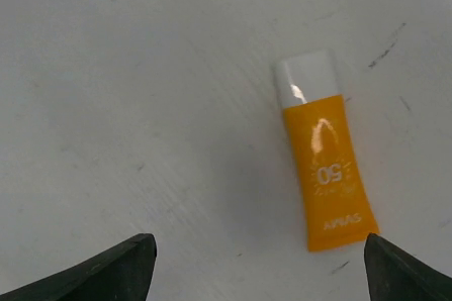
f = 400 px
forward gap from the gripper tips along the approach axis to the white cap located at x=309, y=79: 0.107 m
lateral correction for the white cap located at x=309, y=79: right
